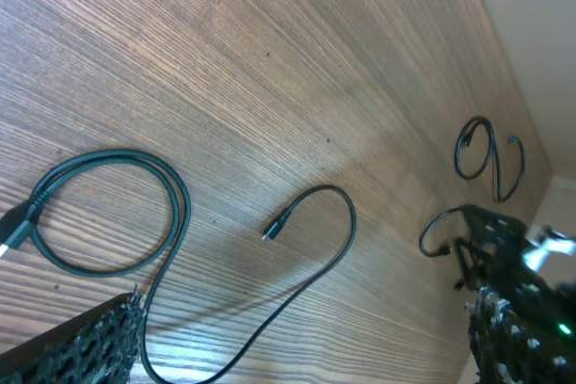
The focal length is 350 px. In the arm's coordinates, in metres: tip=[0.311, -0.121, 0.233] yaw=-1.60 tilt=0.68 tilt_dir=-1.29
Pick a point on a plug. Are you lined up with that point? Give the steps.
Plug: at (13, 228)
Going straight down, the gripper lands at: (127, 169)
Error right in the picture ≈ -0.077 m
Error up in the picture ≈ -0.029 m
Picture right, in the arm's axes = (cos(yaw), sin(yaw)) = (cos(-1.60), sin(-1.60)) = (-0.029, -1.000)
Picture up, in the arm's axes = (-sin(yaw), cos(yaw)) = (1.000, -0.029)
Move = error right * picture right + error up * picture up = -0.077 * (-0.029, -1.000) + (-0.029) * (1.000, -0.029) = (-0.027, 0.078) m
Target = tip + move = (0.311, -0.121) + (-0.027, 0.078) = (0.284, -0.043) m
Length of the move = sqrt((-0.027)^2 + 0.078^2) = 0.083 m
Lined up (within 0.02 m)? 0.083 >= 0.02, so no
